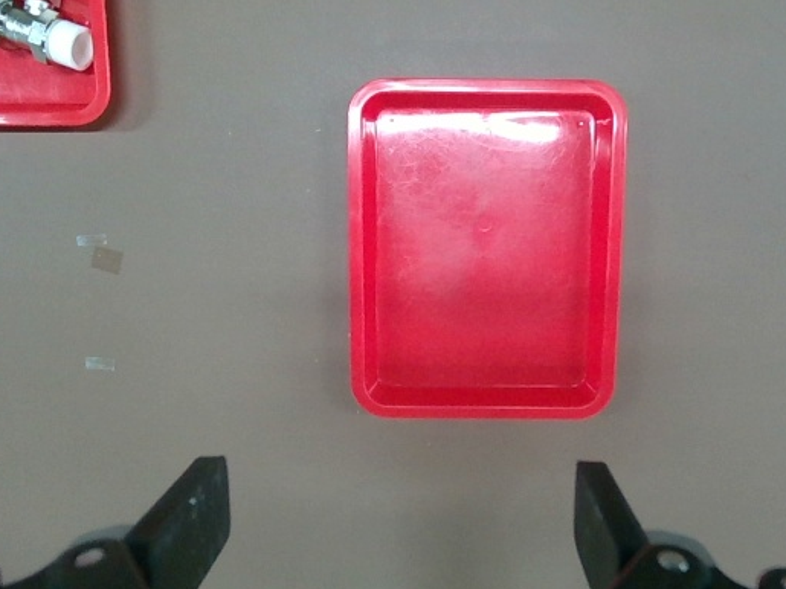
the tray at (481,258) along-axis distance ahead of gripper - 44.3 cm
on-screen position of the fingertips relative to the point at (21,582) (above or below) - Above
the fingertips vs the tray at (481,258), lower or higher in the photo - Lower
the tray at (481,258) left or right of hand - Right
